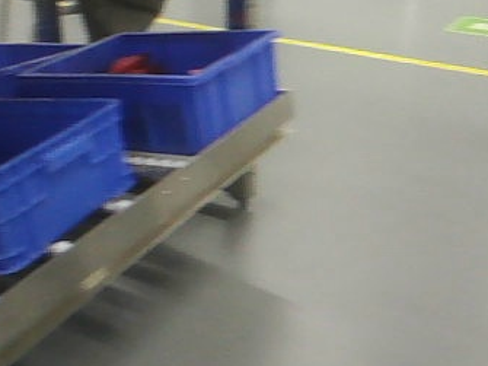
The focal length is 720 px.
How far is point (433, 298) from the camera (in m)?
1.545
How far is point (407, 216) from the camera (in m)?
1.826
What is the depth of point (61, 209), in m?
1.102
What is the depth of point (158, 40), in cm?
183.8
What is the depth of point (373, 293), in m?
1.539
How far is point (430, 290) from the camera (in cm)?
155.4
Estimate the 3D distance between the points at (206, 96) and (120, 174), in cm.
24.6
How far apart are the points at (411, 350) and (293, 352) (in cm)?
22.9
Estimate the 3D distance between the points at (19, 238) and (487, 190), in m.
1.313
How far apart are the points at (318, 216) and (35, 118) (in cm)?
77.4
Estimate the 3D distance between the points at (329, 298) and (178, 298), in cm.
32.7
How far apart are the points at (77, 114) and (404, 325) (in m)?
0.772
